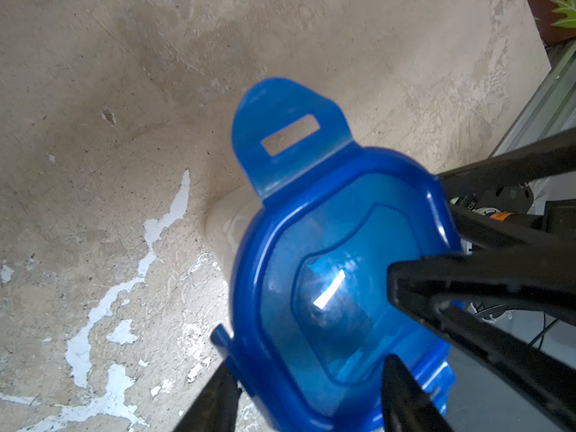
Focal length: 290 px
**How far away does the spot at x=17, y=144 sit from the point where this was shot?
[1] 114 millimeters
[2] 74 millimeters
[3] 175 millimeters**
[3]

**ok so the spot at x=433, y=32 and the spot at x=92, y=100, which one is further away from the camera in this shot
[1] the spot at x=92, y=100
[2] the spot at x=433, y=32**
[2]

**So how far away from us is the spot at x=458, y=338 in this picture?
[1] 157 millimeters
[2] 81 millimeters**
[2]

**camera to the spot at x=292, y=391 distance pls
[1] 379 millimeters
[2] 814 millimeters
[3] 177 millimeters
[4] 82 millimeters**
[4]

**Hey, which is nearer the camera, the spot at x=492, y=273 or the spot at x=438, y=16?
[1] the spot at x=438, y=16
[2] the spot at x=492, y=273**
[2]

